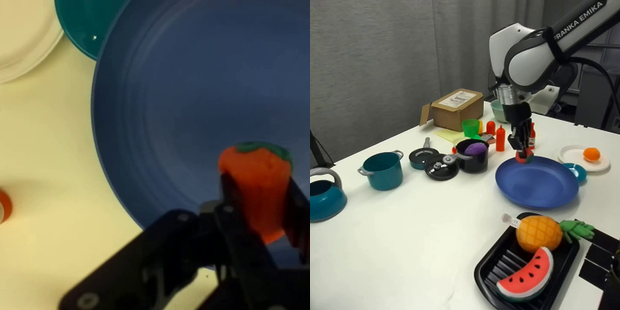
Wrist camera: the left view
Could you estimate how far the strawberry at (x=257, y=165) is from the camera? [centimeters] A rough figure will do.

Roughly 15 cm from the viewpoint.

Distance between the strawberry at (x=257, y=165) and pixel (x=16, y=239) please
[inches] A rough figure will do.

roughly 10 in

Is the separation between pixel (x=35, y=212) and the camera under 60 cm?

yes

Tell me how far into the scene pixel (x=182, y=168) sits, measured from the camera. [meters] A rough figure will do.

It's about 0.27 m away.

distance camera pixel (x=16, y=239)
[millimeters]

Somewhere near 313 mm.

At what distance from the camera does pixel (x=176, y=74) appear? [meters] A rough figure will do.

0.26 m.

